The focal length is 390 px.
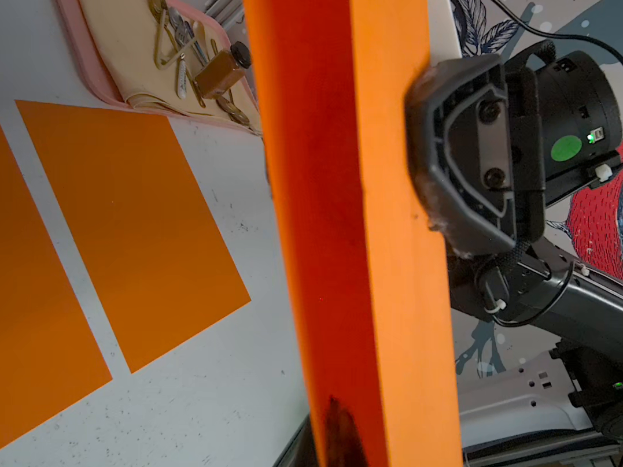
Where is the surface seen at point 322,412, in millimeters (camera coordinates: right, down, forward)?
(3, 41, 98)

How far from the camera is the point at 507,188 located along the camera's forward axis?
5.90 inches

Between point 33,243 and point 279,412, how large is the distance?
0.350 m

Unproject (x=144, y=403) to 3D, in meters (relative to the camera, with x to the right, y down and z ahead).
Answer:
(-0.164, 0.157, 0.403)

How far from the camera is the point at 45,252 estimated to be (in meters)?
0.383

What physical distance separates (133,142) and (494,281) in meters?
0.473

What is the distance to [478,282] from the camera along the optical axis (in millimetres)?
251

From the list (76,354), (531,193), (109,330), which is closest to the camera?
(531,193)

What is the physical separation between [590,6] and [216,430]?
78.4 centimetres

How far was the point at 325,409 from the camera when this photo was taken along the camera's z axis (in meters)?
0.098

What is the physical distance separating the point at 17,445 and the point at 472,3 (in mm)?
805

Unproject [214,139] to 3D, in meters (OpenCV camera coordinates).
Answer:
(-0.168, -0.156, 0.679)

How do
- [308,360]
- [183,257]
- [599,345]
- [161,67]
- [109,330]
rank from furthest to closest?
1. [161,67]
2. [183,257]
3. [109,330]
4. [599,345]
5. [308,360]

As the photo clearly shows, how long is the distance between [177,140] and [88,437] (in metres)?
0.389

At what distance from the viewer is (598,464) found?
68.3 centimetres

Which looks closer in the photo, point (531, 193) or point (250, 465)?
point (531, 193)

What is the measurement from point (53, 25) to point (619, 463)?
3.506 ft

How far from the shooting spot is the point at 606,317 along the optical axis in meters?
0.277

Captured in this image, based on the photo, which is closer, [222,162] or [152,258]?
[152,258]

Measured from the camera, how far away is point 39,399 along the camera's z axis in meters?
0.336

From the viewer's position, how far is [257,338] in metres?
0.568

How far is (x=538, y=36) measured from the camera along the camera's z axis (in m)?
0.624

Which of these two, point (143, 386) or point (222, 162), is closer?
point (143, 386)
